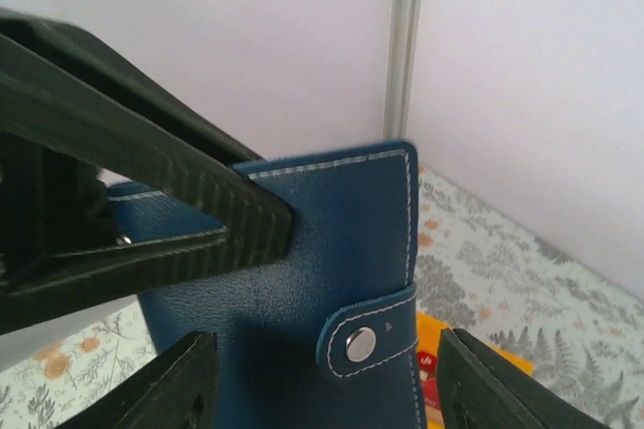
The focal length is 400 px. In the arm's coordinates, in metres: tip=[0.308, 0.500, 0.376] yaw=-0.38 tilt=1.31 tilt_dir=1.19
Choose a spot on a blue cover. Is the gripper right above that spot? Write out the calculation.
Blue cover: at (284, 310)
Spot straight below the gripper: (332, 384)
Error right in the picture ≈ -0.012 m
Error up in the picture ≈ 0.012 m
Picture right, in the arm's axes = (cos(yaw), sin(yaw)) = (cos(-0.38), sin(-0.38)) = (0.929, -0.371)
Picture up, in the arm's axes = (-sin(yaw), cos(yaw)) = (0.371, 0.929)
Move = error right × picture right + error up × picture up = -0.012 × (0.929, -0.371) + 0.012 × (0.371, 0.929) = (-0.007, 0.016) m
Target = tip + move = (0.308, 0.500) + (-0.007, 0.016) = (0.301, 0.516) m
Length of the move = √((-0.007)² + 0.016²) = 0.017 m
Lined up (within 0.02 m)? 0.017 < 0.02, so yes
